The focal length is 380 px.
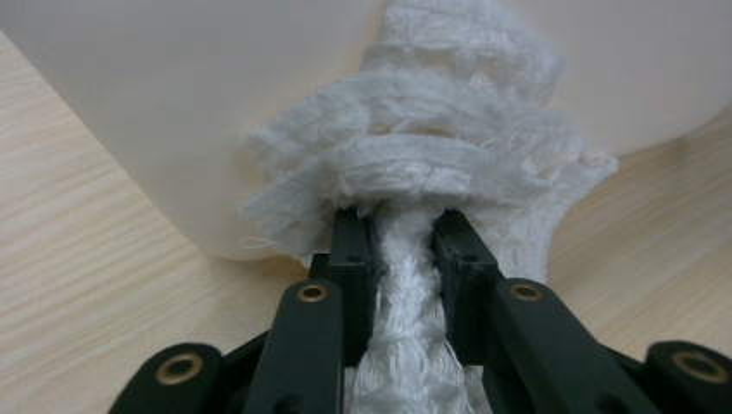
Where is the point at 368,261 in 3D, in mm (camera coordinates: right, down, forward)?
(1, 11, 77)

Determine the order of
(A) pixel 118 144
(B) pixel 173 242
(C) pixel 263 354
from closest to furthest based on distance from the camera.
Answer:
(C) pixel 263 354 < (A) pixel 118 144 < (B) pixel 173 242

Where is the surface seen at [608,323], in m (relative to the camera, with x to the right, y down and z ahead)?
(0.085, 0.041, 0.131)

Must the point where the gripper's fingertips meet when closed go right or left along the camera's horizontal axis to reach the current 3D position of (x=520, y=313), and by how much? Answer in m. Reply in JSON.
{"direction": "right", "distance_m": 0.017}

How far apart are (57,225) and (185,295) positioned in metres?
0.080

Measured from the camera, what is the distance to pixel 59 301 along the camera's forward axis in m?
0.147

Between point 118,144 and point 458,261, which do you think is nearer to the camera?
point 458,261

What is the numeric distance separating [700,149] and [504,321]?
18.2 centimetres

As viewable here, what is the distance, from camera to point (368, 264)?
0.252ft

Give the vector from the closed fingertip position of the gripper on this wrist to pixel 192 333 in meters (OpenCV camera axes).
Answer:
(-0.073, 0.039, 0.023)

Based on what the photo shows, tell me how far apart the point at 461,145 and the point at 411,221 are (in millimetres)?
22

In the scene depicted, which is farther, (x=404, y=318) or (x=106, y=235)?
(x=106, y=235)

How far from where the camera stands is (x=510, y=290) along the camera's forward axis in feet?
0.233

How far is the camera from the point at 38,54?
0.089 metres

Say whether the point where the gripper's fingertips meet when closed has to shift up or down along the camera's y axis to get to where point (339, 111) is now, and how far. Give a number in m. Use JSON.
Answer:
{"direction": "up", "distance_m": 0.030}

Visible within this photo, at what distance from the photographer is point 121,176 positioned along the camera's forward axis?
18.7 centimetres

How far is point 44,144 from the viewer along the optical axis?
8.10 inches

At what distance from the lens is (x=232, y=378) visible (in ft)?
0.208

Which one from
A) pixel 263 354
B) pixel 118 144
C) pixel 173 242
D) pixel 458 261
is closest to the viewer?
pixel 263 354

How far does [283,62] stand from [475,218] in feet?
0.214

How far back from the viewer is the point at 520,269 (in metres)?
0.118

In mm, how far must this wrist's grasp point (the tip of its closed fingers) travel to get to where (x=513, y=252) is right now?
38

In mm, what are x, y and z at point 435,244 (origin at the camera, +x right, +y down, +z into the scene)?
(17, 9, 90)

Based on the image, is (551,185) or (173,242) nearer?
(551,185)

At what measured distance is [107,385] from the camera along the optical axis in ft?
0.415

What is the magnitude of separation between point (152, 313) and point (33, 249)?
0.233 feet
